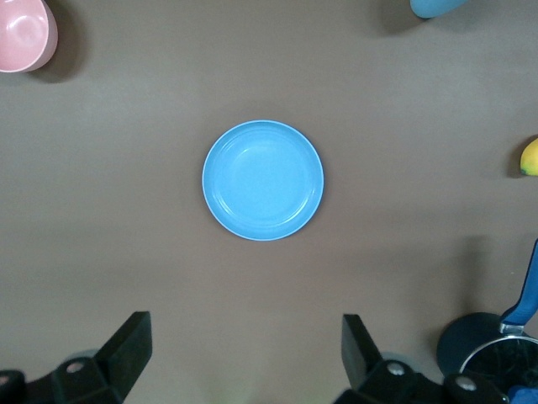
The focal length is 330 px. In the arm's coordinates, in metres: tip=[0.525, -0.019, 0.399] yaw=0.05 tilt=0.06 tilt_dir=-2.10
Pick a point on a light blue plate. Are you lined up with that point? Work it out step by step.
Light blue plate: at (262, 177)
Spot straight below the gripper: (270, 199)
Error right in the picture ≈ -0.012 m
Error up in the picture ≈ 0.039 m
Picture right, in the arm's axes = (cos(yaw), sin(yaw)) = (cos(0.05), sin(0.05)) = (0.999, 0.050)
Picture up, in the arm's axes = (-sin(yaw), cos(yaw)) = (-0.050, 0.999)
Move = error right × picture right + error up × picture up = -0.012 × (0.999, 0.050) + 0.039 × (-0.050, 0.999) = (-0.014, 0.038) m
New position = tip + move = (0.525, -0.019) + (-0.014, 0.038) = (0.511, 0.019) m
Distance to move = √((-0.014)² + 0.038²) = 0.040 m
Lined up (within 0.02 m)? 0.040 ≥ 0.02, so no
